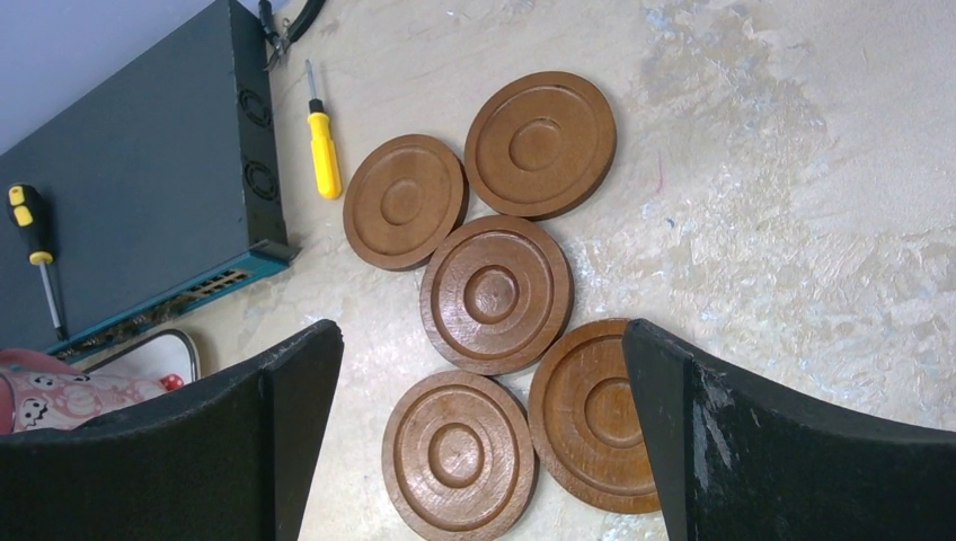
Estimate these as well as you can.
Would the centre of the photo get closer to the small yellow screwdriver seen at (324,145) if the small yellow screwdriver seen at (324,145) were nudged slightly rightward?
yes
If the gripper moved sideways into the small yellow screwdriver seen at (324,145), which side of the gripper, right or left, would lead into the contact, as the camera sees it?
left
